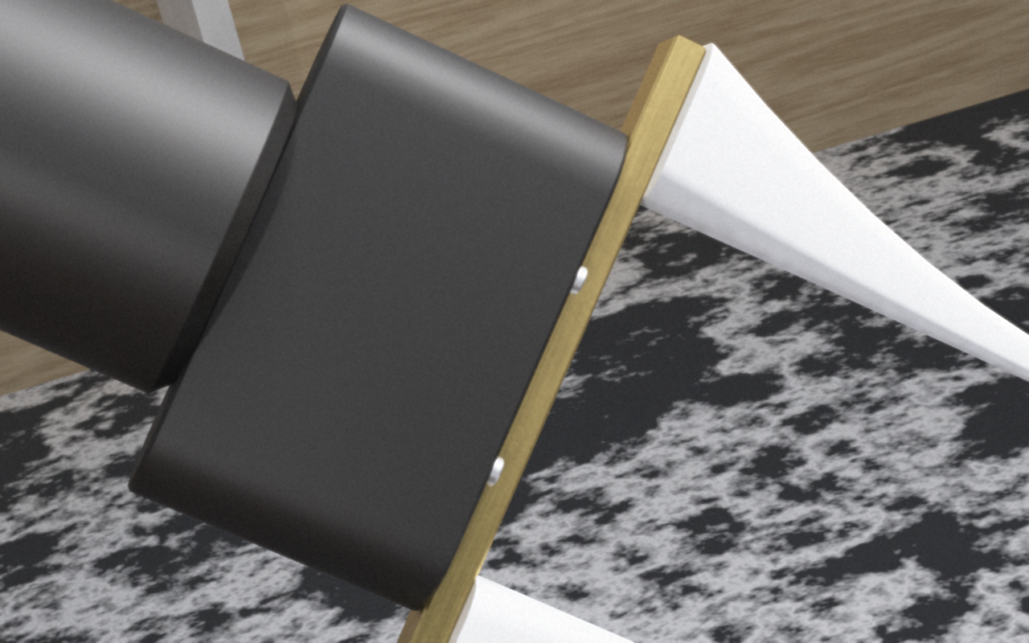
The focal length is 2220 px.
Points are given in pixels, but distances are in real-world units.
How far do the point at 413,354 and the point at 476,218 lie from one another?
0.024 m

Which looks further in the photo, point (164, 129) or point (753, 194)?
point (753, 194)

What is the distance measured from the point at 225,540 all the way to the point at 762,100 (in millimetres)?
1328

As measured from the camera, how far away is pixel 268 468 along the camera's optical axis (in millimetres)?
353

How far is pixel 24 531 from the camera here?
289.2 centimetres

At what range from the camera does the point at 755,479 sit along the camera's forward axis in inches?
98.70

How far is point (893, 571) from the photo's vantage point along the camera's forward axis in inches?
87.58

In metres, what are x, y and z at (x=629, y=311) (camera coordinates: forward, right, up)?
(3.135, 0.162, 0.014)

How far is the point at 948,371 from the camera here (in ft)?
8.741

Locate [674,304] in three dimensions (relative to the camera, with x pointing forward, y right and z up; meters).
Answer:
(3.119, 0.224, 0.024)

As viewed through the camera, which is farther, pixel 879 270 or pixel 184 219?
pixel 879 270

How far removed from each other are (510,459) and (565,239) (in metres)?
0.037

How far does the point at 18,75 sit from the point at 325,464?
77mm

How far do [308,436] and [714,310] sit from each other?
272.0 cm

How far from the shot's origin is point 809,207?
14.64 inches

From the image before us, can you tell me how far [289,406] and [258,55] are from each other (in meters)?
3.097

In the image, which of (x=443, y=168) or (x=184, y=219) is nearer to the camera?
(x=184, y=219)

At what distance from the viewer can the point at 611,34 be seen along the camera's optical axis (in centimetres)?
351.5

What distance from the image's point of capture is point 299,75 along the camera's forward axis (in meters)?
3.424

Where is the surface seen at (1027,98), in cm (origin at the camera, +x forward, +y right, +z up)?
(364.8, 84.2, 36.6)

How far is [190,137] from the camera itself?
337 millimetres
